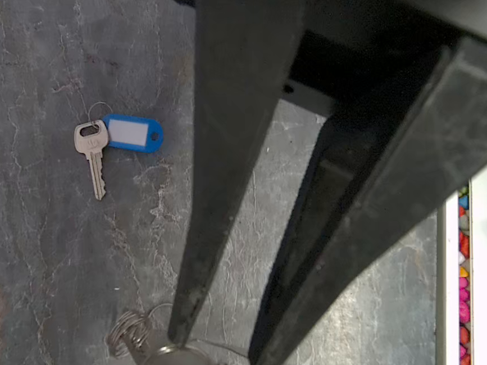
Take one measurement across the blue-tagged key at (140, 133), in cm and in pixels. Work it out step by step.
Physical span ≈ 3.9 cm
Edges: (108, 129), (163, 137)
Span in pixels = √((163 − 108)² + (137 − 129)²) = 56 px
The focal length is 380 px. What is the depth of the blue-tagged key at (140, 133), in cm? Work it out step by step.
Distance from the camera = focal length × physical span ÷ span in pixels = 380 × 3.9 ÷ 56 = 26.5 cm
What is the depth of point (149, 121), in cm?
26.6
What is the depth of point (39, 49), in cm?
28.2
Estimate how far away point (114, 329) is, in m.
0.25
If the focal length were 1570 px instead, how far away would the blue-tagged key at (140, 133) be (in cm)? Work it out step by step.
Distance from the camera = focal length × physical span ÷ span in pixels = 1570 × 3.9 ÷ 56 = 109.3 cm
